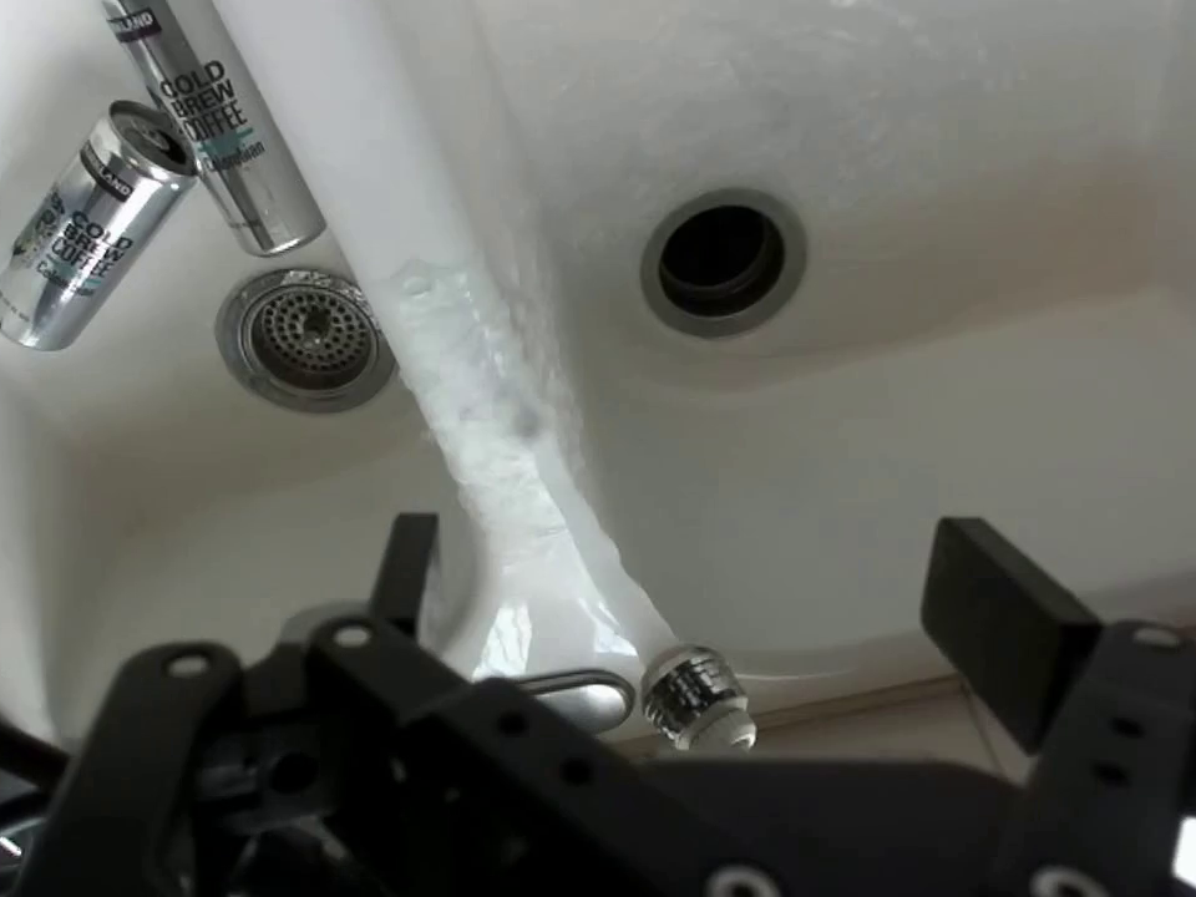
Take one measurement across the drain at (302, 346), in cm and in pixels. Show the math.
True span ~ 10.8 cm
Edge pixels: (268, 275), (334, 411)
Span in pixels = sqrt((334 - 268)**2 + (411 - 275)**2) = 151 px
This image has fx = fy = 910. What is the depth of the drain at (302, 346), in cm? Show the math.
Distance = focal length * true span / span in pixels = 910 * 10.8 / 151 = 65.1 cm
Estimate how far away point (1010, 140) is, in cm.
58.2
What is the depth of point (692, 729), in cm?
31.2
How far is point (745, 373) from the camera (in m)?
0.69
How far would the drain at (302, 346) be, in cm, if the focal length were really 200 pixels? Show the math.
Distance = focal length * true span / span in pixels = 200 * 10.8 / 151 = 14.3 cm
